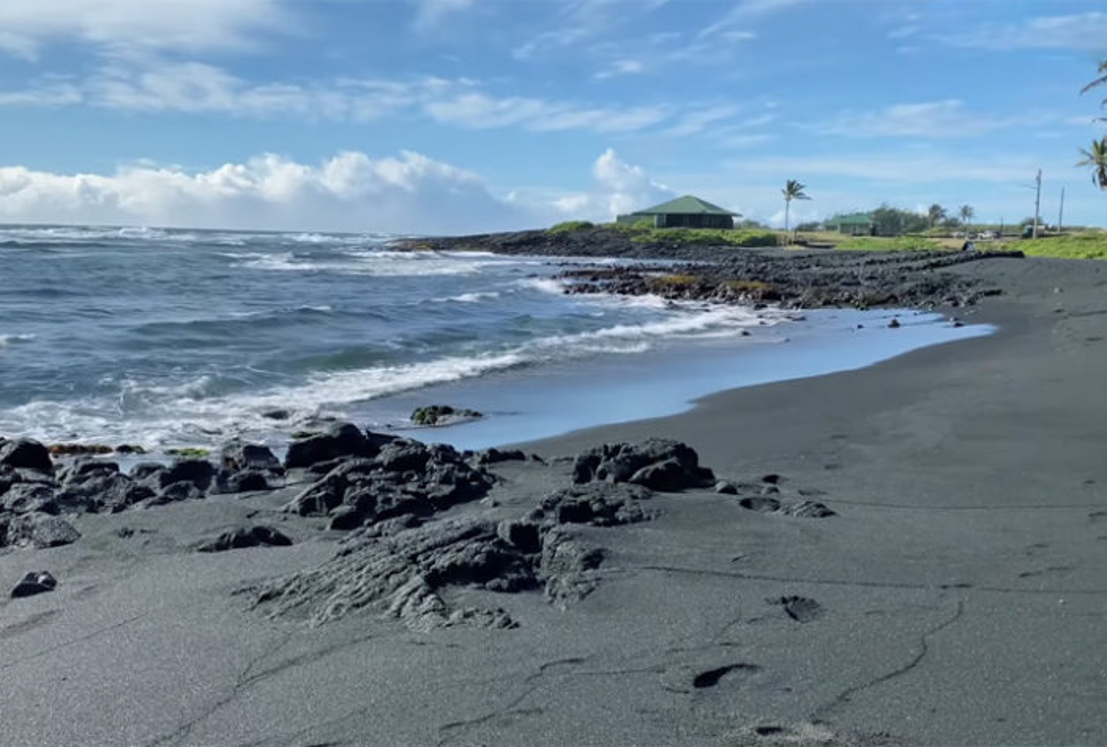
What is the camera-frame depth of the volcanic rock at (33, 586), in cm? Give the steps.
Edges: (9, 593), (57, 581)
True size across the view: about 23.9 cm
Apparent size = sqrt((57 - 9)^2 + (593 - 581)^2) = 49 px
Focal length: about 990 px
Depth = focal length * true size / apparent size = 990 * 23.9 / 49 = 482.9 cm
